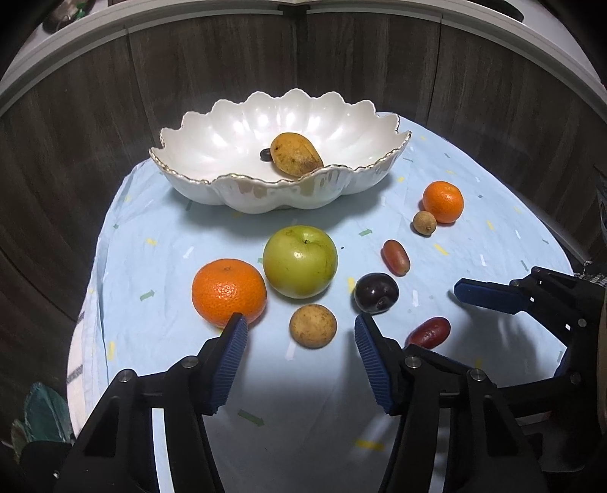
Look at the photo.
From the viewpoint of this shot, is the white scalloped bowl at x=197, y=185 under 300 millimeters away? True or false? true
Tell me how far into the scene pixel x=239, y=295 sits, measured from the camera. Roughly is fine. Estimated at 126 millimeters.
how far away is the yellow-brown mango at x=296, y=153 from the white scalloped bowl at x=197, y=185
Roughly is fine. Close to 110 millimeters.
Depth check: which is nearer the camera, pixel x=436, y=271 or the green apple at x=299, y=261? the green apple at x=299, y=261
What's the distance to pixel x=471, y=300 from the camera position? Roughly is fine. Estimated at 133 millimeters.
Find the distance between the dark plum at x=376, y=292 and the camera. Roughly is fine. I'd estimate 136 millimeters.
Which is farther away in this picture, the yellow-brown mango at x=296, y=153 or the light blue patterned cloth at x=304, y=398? I think the yellow-brown mango.
